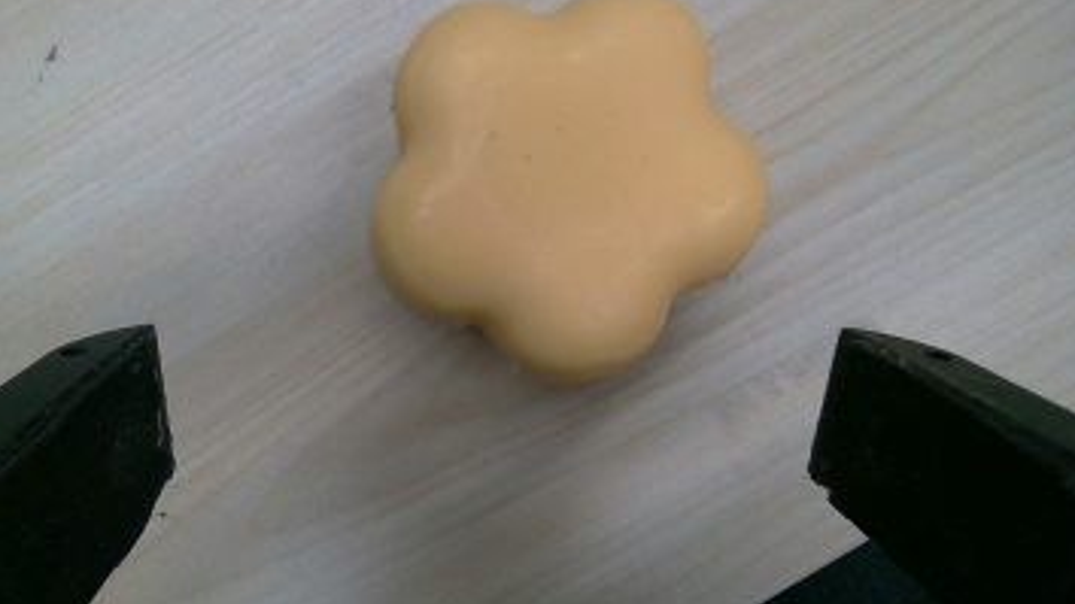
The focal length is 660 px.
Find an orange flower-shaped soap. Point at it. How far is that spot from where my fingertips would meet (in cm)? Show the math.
Where the fingertips would meet: at (505, 361), depth ≈ 11.2 cm
Orange flower-shaped soap: at (569, 174), depth ≈ 10.2 cm
Ahead = object depth - fingertip depth = 10.2 - 11.2 = -1.0 cm
Right of the fingertips ≈ 0.9 cm
Down from the fingertips ≈ -2.9 cm
Distance = √(ahead² + right² + down²) = √((-1.0)² + 0.9² + (-2.9)²) = 3.2 cm
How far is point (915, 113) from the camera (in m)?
0.134
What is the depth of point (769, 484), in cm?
13.7
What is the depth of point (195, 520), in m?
0.138
